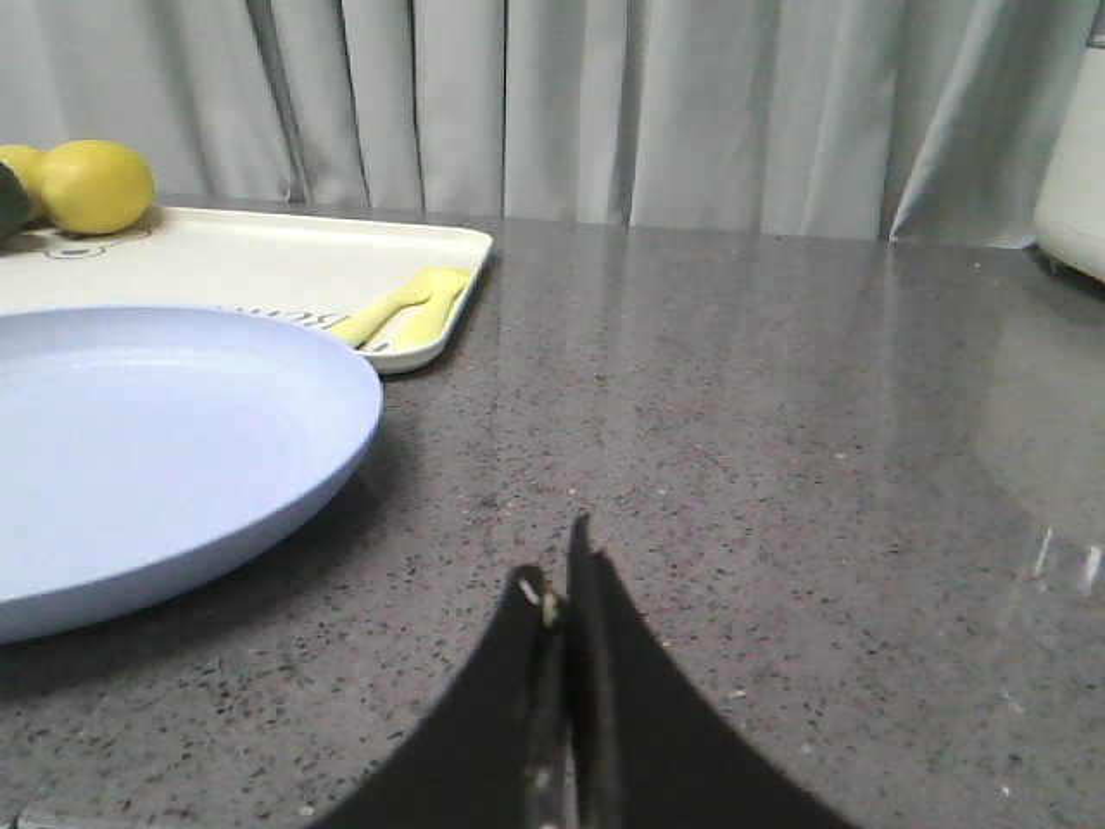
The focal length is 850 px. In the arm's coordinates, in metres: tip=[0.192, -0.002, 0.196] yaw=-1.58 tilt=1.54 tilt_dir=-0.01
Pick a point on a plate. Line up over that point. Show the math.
Plate: at (156, 441)
Where the gripper would land: below the image
Offset right in the image ≈ -0.161 m
Offset up in the image ≈ 0.212 m
Image right, in the arm's axes = (cos(yaw), sin(yaw)) = (cos(-1.58), sin(-1.58)) = (-0.009, -1.000)
Image up, in the arm's axes = (-sin(yaw), cos(yaw)) = (1.000, -0.009)
Move = offset right * image right + offset up * image up = -0.161 * (-0.009, -1.000) + 0.212 * (1.000, -0.009) = (0.213, 0.159) m
New position = tip + move = (0.192, -0.002) + (0.213, 0.159) = (0.405, 0.157) m
Distance to move = sqrt(0.213^2 + 0.159^2) = 0.266 m
Already lined up (within 0.02 m)? 0.266 >= 0.02, so no
